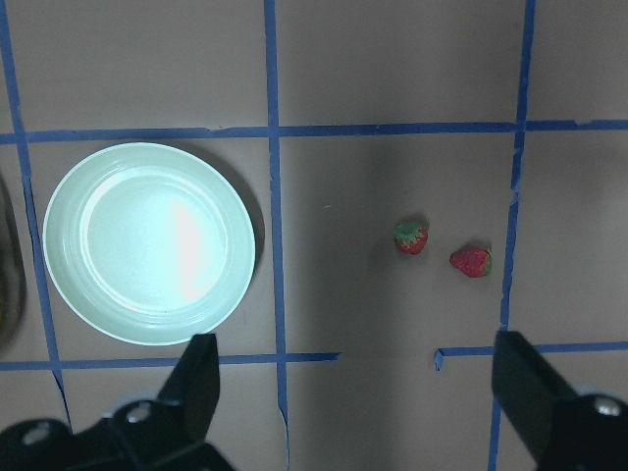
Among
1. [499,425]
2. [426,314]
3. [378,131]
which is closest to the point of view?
[378,131]

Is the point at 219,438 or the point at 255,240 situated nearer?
the point at 255,240

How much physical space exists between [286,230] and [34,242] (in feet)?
0.810

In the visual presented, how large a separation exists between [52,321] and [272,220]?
0.250 meters

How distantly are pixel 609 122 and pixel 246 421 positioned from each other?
48.4 cm

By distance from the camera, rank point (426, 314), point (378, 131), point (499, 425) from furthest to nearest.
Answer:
1. point (499, 425)
2. point (426, 314)
3. point (378, 131)

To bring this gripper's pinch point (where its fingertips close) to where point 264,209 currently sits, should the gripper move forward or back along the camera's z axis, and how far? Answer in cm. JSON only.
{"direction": "forward", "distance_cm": 29.1}

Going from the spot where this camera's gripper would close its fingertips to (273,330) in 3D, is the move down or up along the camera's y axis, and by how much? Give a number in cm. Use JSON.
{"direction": "down", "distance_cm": 6.2}

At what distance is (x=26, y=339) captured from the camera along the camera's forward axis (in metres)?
0.472

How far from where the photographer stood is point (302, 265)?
0.465 metres

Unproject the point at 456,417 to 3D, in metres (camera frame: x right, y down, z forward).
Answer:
(0.150, 0.205, 0.512)

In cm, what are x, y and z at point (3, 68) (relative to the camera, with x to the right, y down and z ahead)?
(-28.8, -15.0, 41.3)

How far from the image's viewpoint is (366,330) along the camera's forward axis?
483 mm

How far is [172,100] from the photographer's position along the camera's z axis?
1.392 feet

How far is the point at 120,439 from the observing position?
9.4 cm

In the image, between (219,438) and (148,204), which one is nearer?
(148,204)

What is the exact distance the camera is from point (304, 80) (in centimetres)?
42.5

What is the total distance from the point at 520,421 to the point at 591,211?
40.8cm

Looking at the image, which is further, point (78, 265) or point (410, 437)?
point (410, 437)

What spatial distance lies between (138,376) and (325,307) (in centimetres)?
21.1

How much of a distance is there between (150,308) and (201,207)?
0.385ft

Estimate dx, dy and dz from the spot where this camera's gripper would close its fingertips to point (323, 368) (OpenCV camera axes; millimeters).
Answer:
(-10, 106, 333)

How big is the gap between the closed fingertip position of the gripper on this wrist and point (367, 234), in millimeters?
305

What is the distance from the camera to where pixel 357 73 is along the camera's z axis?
1.393 ft

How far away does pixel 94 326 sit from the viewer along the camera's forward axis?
449 millimetres

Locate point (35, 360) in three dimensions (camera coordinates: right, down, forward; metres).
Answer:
(-0.299, 0.133, 0.478)

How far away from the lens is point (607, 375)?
507 millimetres
